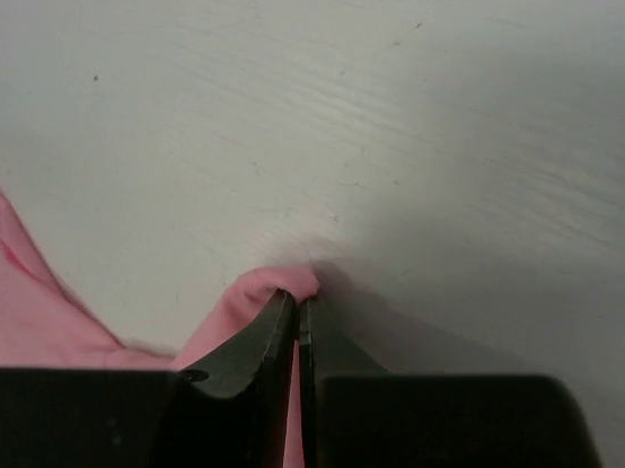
1. I'm trying to figure out how much farther back the spot at pixel (x=251, y=236) is than the spot at pixel (x=592, y=99). Any idea? A rough figure will do. Tell me briefly.
The spot at pixel (x=251, y=236) is 7 centimeters farther back.
2. which of the spot at pixel (x=414, y=220) and the spot at pixel (x=52, y=235) does the camera see from farther away
Tell me briefly.
The spot at pixel (x=52, y=235), it's more distant.
3. How far does the spot at pixel (x=7, y=159) lie from the point of view of this shot? A rough figure will do. Tell me briefly.
Around 32 centimeters.
4. Tell me the distance from the camera to the spot at pixel (x=471, y=168). A rough figure will do. Tell me briefly.
The spot at pixel (x=471, y=168) sits about 12 centimeters away.
5. What depth would a depth sensor at the camera report for the spot at pixel (x=125, y=78)? A rough figure will do. Tell me briefly.
I'd say 22 centimeters.
6. how far apart the spot at pixel (x=7, y=159) and the spot at pixel (x=414, y=220)
A rough figure will do. Tell me briefly.
They're about 31 centimeters apart.
